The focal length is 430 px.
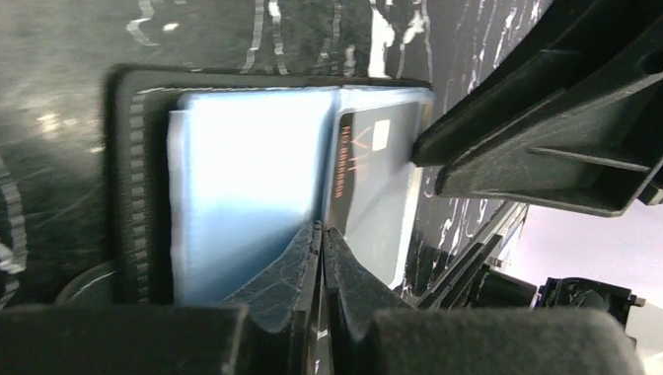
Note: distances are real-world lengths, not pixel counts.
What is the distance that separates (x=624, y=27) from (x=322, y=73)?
12.5cm

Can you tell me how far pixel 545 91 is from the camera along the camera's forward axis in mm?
176

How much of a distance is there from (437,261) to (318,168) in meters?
0.226

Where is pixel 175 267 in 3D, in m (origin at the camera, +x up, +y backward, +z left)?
(-0.019, -0.102, 0.038)

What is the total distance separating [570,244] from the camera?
2.230ft

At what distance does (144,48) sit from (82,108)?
0.68 inches

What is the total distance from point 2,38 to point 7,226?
0.032 metres

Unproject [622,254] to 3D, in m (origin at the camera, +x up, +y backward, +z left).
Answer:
(-0.100, -0.641, -0.437)

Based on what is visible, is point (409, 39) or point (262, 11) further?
point (409, 39)

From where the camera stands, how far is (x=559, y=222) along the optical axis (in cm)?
68.2

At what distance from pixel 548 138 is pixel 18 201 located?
0.160 meters

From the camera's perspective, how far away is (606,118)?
0.519 feet

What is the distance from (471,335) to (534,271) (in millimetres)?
779

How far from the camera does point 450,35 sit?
221mm

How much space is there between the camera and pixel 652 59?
0.140 meters

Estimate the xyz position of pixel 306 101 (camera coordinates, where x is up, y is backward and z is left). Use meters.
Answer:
(0.025, -0.122, 0.007)

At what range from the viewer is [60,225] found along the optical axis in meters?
0.082

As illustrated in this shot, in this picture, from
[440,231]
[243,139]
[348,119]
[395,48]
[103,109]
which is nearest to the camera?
[103,109]

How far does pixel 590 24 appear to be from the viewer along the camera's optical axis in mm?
166

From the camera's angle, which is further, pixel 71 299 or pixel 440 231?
pixel 440 231

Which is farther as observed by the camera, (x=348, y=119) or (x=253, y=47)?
(x=348, y=119)

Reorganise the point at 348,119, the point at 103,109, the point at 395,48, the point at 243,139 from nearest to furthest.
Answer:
the point at 103,109 < the point at 243,139 < the point at 348,119 < the point at 395,48

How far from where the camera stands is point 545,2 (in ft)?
1.293
